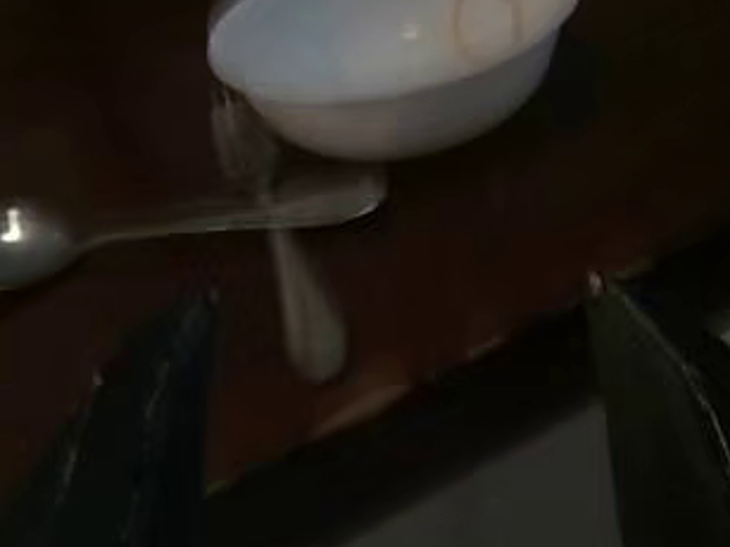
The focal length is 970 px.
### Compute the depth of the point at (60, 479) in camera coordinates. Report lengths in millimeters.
It's about 77 mm away.

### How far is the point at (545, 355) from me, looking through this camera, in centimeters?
30 cm or so.

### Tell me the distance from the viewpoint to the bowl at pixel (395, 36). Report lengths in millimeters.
It's about 402 mm away.

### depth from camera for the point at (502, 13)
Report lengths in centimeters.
That's 38 cm.

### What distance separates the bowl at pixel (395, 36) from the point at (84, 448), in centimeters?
Approximately 34 cm.

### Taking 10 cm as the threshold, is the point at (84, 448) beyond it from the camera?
Nope.

